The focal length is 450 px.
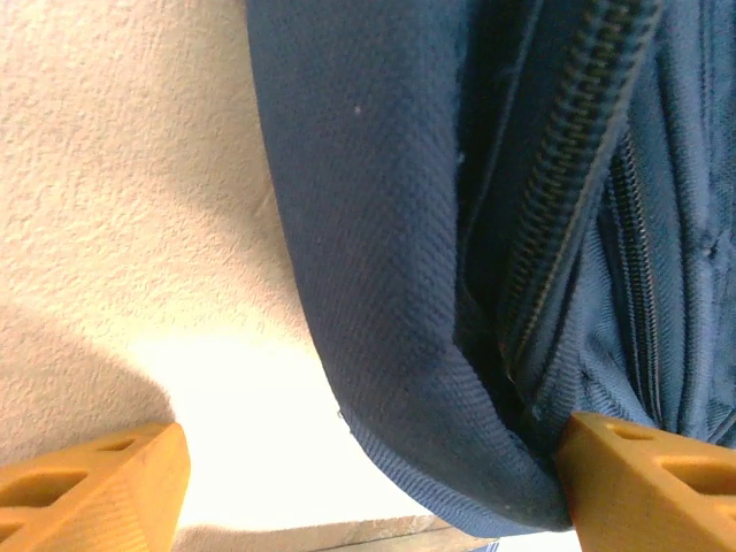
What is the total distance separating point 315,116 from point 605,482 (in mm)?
75

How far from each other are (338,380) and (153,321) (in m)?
0.039

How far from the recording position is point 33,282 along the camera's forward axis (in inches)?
2.95

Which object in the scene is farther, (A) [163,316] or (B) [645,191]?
(B) [645,191]

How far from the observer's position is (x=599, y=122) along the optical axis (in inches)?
2.51

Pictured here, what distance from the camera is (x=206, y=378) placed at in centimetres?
9.7

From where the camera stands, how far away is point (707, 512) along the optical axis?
0.186 feet

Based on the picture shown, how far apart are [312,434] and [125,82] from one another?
9.0cm

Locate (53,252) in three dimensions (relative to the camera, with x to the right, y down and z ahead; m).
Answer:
(-0.053, -0.004, 0.075)

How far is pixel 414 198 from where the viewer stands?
0.060 metres

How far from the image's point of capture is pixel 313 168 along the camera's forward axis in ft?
0.216

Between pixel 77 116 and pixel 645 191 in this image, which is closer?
pixel 77 116

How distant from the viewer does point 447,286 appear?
64mm

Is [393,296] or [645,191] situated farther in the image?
[645,191]

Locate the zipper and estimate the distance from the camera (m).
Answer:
[564, 194], 0.070 m

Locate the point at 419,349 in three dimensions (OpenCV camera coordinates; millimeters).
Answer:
(8, 11, 66)

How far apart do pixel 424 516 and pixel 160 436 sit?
0.109 m

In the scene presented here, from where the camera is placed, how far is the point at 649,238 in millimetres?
136
